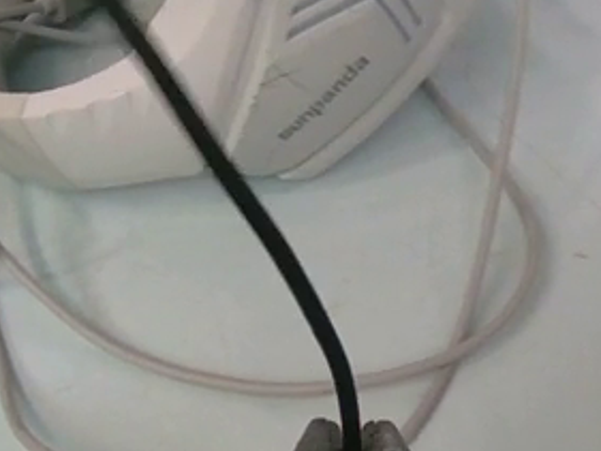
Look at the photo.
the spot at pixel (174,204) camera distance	338 mm.
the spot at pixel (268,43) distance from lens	282 mm.
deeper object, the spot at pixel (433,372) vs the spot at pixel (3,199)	The spot at pixel (3,199).
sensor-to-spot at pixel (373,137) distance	353 mm.
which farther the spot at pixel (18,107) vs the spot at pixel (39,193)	The spot at pixel (39,193).
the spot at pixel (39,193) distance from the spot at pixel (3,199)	14 mm.
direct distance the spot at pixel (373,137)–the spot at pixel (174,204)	79 mm.
